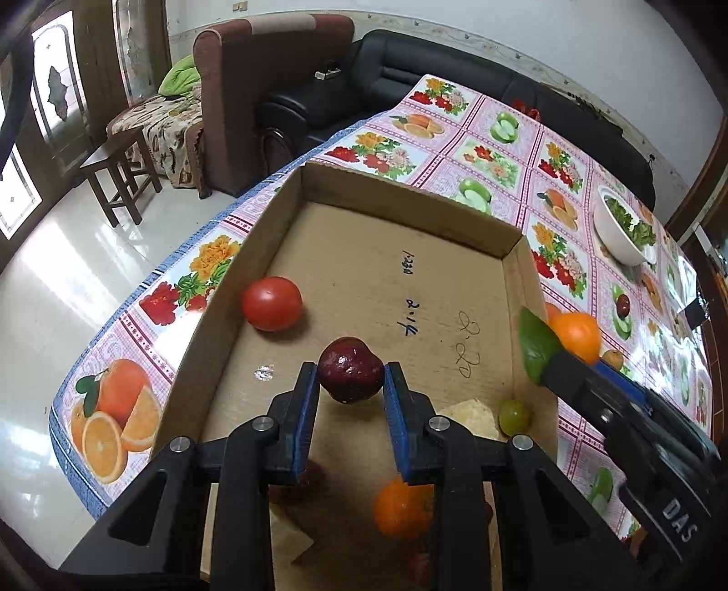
- Which side edge, right or left, would the green leaf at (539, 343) leave the frame through if it took the shortest horizontal path out?
- Right.
- If the dark fruit at (352, 374) is pushed straight away from the green leaf, which way does the dark fruit at (352, 374) slide in the image, right or left?
- Left.
